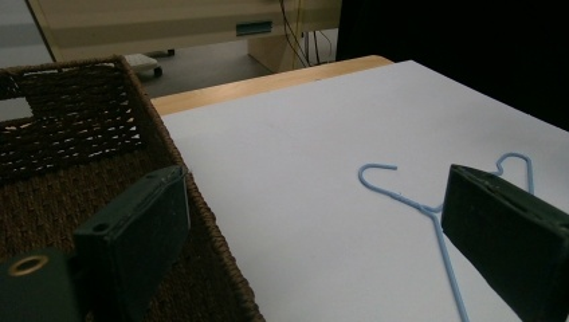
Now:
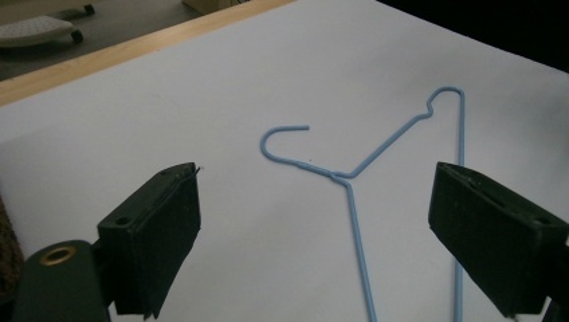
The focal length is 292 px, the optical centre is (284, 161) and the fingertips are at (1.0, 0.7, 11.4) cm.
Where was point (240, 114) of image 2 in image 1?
[340, 149]
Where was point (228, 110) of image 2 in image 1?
[329, 145]
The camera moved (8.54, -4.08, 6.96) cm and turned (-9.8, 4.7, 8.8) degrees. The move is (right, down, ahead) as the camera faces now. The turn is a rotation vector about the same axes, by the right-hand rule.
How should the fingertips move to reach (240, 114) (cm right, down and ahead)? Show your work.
In image 1: (340, 149)
Lens distortion: small
Corrected for the turn = (340, 149) rotated by (9.8, -4.7, -8.8) degrees = (310, 92)
Shift in x = 310 - 240 = 70 px
Pixels from centre = 310 - 284 = 26 px
Depth = (focal length * move right - pixels from centre * move ahead) / shift = (292 * 8.54 - 26 * 6.96) / 70 = (2493.68 - 180.96) / 70 = 2312.72 / 70 = 33.0 cm
Right of the camera = (x - centre x) * depth / focal length = (240 - 284) * 33.0 / 292 = -5.0 cm
Down from the camera = (y - centre y) * depth / focal length = (114 - 161) * 33.0 / 292 = -5.3 cm
Offset = (right, down, depth) - fingertips = (-5.0, -5.3, 33.0) - (1.0, 0.7, 11.4) = (-6.0, -6.0, 21.6) cm
Would the fingertips close on that exact spot? no
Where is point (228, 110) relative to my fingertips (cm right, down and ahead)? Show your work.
In image 1: (329, 145)
Lens distortion: small
Corrected for the turn = (329, 145) rotated by (9.8, -4.7, -8.8) degrees = (299, 89)
Shift in x = 299 - 228 = 71 px
Pixels from centre = 299 - 284 = 15 px
Depth = (focal length * move right - pixels from centre * move ahead) / shift = (292 * 8.54 - 15 * 6.96) / 71 = (2493.68 - 104.4) / 71 = 2389.28 / 71 = 33.7 cm
Right of the camera = (x - centre x) * depth / focal length = (228 - 284) * 33.7 / 292 = -6.5 cm
Down from the camera = (y - centre y) * depth / focal length = (110 - 161) * 33.7 / 292 = -5.9 cm
Offset = (right, down, depth) - fingertips = (-6.5, -5.9, 33.7) - (1.0, 0.7, 11.4) = (-7.5, -6.6, 22.3) cm
Would the fingertips close on that exact spot? no
